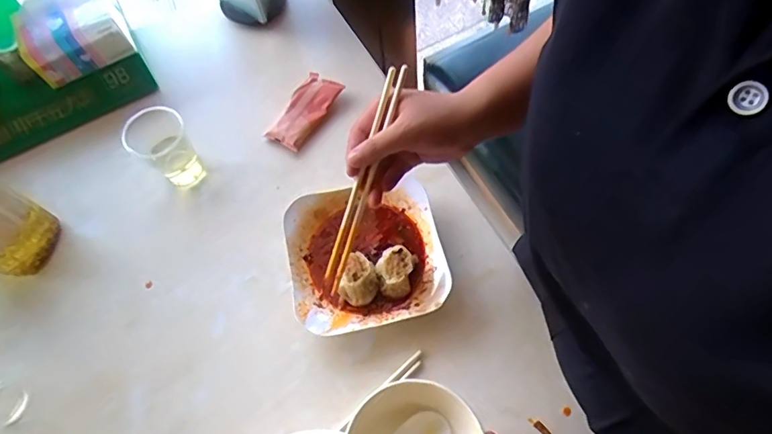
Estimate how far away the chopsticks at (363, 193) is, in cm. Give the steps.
Endpoints: (401, 66), (330, 296)
Actual size: about 21.9 cm
Apparent size = sqrt((401 - 330)^2 + (296 - 66)^2) = 241 px
Focal length: about 500 px
Depth = focal length * actual size / apparent size = 500 * 21.9 / 241 = 45.4 cm
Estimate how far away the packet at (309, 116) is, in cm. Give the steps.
Endpoints: (328, 79), (282, 145)
Actual size: about 10.6 cm
Apparent size = sqrt((328 - 282)^2 + (145 - 79)^2) = 80 px
Depth = focal length * actual size / apparent size = 500 * 10.6 / 80 = 66.2 cm
